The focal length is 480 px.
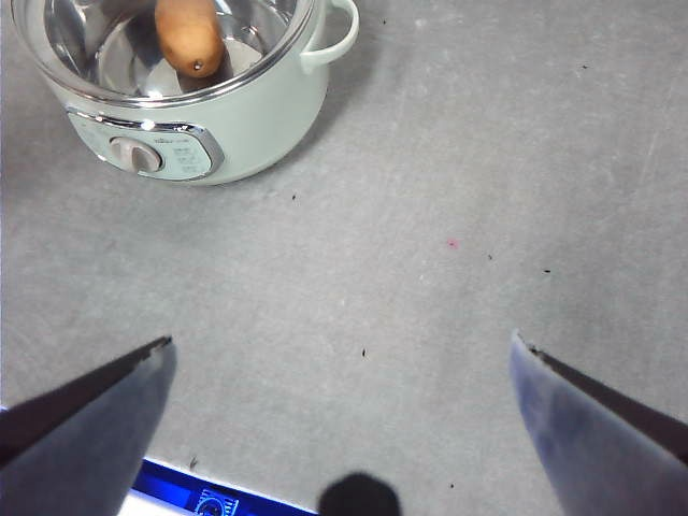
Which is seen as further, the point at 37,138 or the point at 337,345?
the point at 37,138

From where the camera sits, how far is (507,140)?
19.76 inches

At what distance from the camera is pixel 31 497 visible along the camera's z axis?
76 mm

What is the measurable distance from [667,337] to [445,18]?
0.404 meters

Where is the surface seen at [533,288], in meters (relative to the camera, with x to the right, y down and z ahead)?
(0.167, 0.030, 0.448)

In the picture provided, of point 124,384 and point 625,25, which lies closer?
point 124,384

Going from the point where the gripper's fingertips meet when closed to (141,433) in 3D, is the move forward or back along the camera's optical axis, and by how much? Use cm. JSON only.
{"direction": "back", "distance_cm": 2.4}

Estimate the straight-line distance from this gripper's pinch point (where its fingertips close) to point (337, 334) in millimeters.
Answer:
302

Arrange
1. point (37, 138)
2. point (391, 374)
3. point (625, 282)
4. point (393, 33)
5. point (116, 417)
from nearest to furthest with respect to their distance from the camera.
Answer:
point (116, 417) < point (391, 374) < point (625, 282) < point (37, 138) < point (393, 33)

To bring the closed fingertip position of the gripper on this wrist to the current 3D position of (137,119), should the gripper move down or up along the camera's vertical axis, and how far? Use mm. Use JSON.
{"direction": "up", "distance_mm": 126}

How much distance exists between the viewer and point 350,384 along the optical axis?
0.417 metres

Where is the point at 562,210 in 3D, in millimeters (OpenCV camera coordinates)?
(205, -45, 475)

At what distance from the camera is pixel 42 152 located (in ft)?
1.604

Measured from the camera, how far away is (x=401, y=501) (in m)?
0.387

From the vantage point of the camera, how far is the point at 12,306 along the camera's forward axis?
0.435m

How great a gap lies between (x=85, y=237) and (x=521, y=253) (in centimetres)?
41.3

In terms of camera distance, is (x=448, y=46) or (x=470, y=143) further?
(x=448, y=46)

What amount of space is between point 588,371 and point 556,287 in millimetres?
78

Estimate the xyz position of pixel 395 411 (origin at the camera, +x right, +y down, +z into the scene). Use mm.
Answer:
(36, 131, 410)

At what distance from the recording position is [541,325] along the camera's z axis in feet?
1.432

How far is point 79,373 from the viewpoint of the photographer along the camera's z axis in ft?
1.368

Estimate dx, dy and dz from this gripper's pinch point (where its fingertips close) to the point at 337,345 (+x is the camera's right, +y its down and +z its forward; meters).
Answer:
(-0.014, 0.053, 0.295)

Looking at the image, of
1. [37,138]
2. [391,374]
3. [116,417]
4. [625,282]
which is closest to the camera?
[116,417]

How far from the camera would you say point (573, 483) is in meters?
0.105

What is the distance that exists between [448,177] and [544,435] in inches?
15.50

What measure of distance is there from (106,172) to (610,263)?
494 mm

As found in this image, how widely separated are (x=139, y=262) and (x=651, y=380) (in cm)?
46.9
